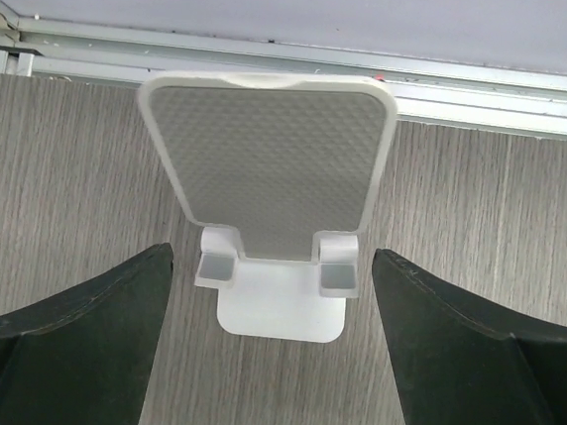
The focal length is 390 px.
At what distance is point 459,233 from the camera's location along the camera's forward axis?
204 mm

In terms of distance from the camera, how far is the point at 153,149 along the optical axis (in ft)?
0.717

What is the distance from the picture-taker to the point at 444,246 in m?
0.204

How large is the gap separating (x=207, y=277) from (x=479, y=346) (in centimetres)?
11.2

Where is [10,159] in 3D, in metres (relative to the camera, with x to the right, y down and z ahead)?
(-0.160, -0.031, 0.224)

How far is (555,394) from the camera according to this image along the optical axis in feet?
0.183

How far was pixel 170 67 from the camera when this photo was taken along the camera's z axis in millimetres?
264

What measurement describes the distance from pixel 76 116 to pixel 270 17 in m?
0.130

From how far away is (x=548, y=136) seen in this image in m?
0.235

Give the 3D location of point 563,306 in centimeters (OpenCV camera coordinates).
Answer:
(14.3, 4.8, 19.8)

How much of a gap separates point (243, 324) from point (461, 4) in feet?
0.664

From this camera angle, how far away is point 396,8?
21.3 cm

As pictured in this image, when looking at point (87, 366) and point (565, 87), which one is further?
point (565, 87)

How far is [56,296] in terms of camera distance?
9.5cm

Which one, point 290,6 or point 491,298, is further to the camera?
point 290,6

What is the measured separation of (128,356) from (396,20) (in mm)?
220

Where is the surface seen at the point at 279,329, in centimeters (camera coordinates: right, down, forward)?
(-0.2, 6.1, 20.1)

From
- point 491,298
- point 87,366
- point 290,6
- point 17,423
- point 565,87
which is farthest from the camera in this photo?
point 565,87

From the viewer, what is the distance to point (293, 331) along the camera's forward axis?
0.658 ft

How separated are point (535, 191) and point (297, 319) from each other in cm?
14.1

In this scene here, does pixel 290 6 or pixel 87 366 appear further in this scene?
pixel 290 6

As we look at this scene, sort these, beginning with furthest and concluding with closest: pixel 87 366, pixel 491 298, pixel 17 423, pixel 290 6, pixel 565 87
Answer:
pixel 565 87, pixel 290 6, pixel 491 298, pixel 87 366, pixel 17 423

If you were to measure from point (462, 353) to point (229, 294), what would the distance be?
0.457ft
